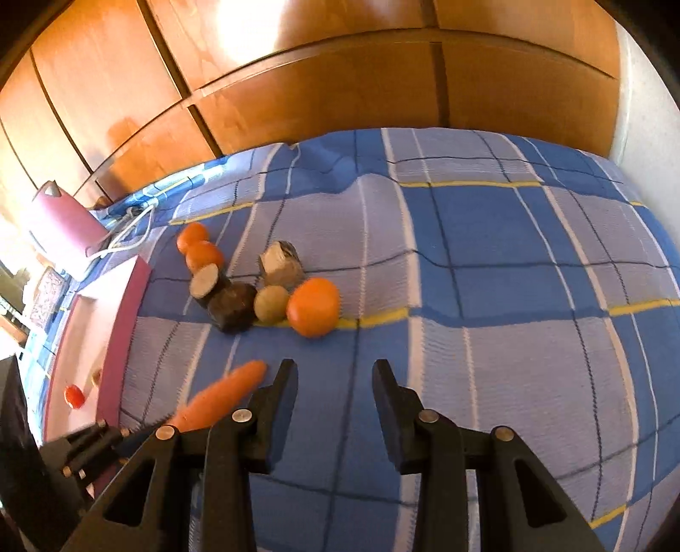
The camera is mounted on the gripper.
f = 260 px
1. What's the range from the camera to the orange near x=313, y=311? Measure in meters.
0.159 m
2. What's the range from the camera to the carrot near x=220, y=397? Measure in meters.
0.148 m
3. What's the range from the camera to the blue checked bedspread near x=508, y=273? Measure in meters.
0.166 m
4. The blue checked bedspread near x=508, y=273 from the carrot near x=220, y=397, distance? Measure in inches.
8.8 in
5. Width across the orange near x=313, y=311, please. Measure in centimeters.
3.4 cm
